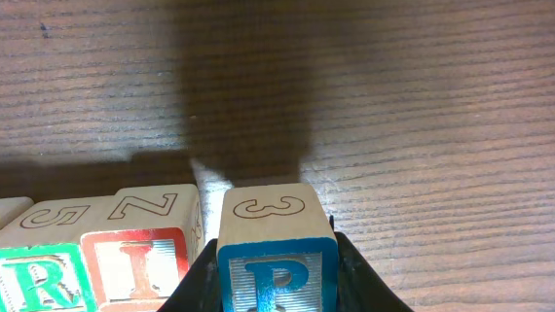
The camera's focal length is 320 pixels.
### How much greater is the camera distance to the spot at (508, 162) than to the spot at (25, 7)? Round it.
~0.03 m

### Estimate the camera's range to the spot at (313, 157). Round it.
~0.12 m

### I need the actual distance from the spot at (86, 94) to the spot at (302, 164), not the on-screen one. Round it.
~0.08 m

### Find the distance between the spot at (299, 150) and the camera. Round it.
~0.12 m

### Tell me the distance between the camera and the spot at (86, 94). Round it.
~0.11 m

